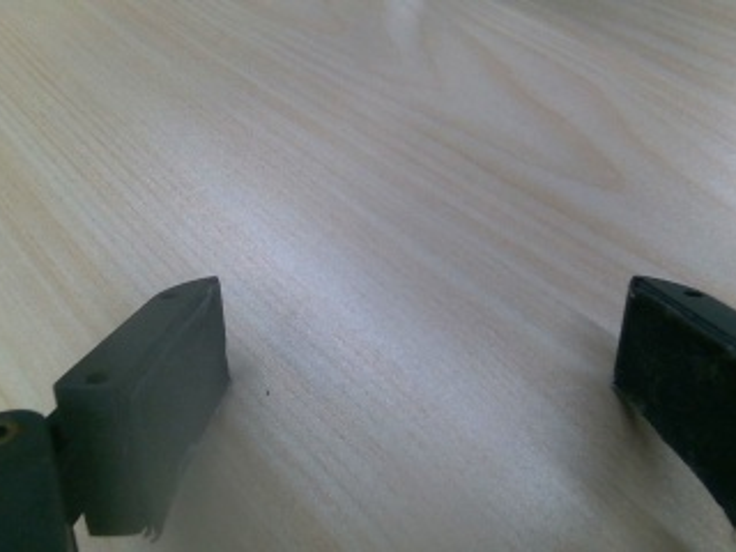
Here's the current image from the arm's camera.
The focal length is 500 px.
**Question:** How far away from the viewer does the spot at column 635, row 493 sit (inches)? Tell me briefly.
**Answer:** It's about 3.6 inches away.

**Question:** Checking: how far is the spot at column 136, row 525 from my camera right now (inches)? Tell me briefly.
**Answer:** Somewhere near 2.6 inches.

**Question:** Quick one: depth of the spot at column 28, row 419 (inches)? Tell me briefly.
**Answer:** It's 2.4 inches away.

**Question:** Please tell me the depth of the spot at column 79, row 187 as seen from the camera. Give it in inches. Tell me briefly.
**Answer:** That's 5.1 inches.

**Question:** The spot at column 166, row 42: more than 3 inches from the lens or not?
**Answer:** Yes.

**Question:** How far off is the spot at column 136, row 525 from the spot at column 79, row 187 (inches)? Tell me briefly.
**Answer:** About 3.7 inches.

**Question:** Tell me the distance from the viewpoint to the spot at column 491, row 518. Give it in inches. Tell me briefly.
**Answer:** It's about 3.5 inches away.

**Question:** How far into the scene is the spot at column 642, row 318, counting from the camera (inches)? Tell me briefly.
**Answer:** Its depth is about 3.2 inches.

